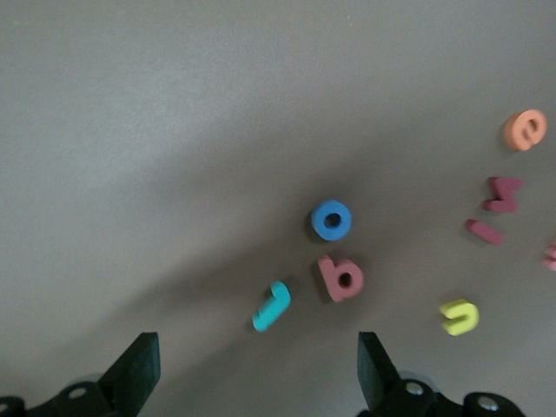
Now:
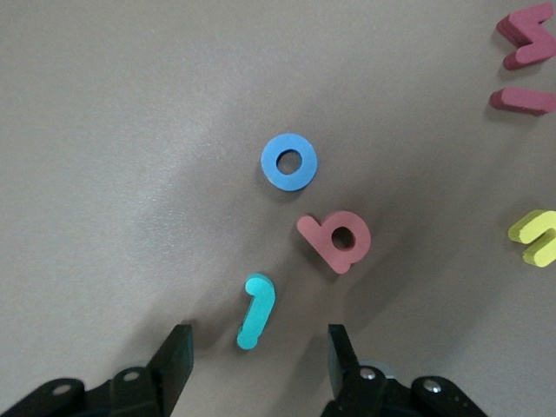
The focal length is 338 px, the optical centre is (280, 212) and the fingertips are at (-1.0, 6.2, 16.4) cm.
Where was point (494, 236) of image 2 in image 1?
[432, 306]
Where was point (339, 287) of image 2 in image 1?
[328, 308]
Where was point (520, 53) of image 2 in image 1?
[493, 203]
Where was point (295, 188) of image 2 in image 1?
[329, 239]
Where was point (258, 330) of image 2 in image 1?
[270, 321]
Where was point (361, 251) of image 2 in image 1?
[353, 292]
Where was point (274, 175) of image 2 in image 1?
[320, 226]
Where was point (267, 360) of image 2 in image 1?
[265, 340]
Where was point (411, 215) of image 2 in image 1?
[391, 278]
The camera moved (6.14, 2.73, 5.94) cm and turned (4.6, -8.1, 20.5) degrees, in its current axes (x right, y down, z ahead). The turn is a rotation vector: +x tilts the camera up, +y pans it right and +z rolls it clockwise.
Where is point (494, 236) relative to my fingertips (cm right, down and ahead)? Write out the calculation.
Same point in image 1: (432, 306)
Lens distortion: small
Corrected for the turn = (432, 306) rotated by (-4.6, 8.1, -20.5) degrees = (529, 270)
Disparity in x = 529 − 494 = 35 px
Pixels from centre = 529 − 280 = 249 px
Depth = (focal length × move right − pixels from centre × move ahead) / disparity = (338 × 6.14 − 249 × 5.94) / 35 = (2075.32 − 1479.06) / 35 = 596.26 / 35 = 17.0 cm
Right of the camera ≈ 10.9 cm
Down from the camera ≈ 1.2 cm
From the fingertips = (right, down, depth) − fingertips = (10.9, 1.2, 17.0) − (-1.0, 6.2, 16.4) = (11.9, -5.0, 0.6) cm
Would the fingertips close on that exact spot? no
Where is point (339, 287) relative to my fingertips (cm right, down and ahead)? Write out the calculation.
Same point in image 1: (328, 308)
Lens distortion: small
Corrected for the turn = (328, 308) rotated by (-4.6, 8.1, -20.5) degrees = (417, 308)
Disparity in x = 417 − 339 = 78 px
Pixels from centre = 417 − 280 = 137 px
Depth = (focal length × move right − pixels from centre × move ahead) / disparity = (338 × 6.14 − 137 × 5.94) / 78 = (2075.32 − 813.78) / 78 = 1261.54 / 78 = 16.2 cm
Right of the camera = (x − centre x) × depth / focal length = (339 − 280) × 16.2 / 338 = 2.8 cm
Down from the camera = (y − centre y) × depth / focal length = (287 − 212) × 16.2 / 338 = 3.6 cm
From the fingertips = (right, down, depth) − fingertips = (2.8, 3.6, 16.2) − (-1.0, 6.2, 16.4) = (3.8, -2.6, -0.2) cm
Would the fingertips close on that exact spot? no
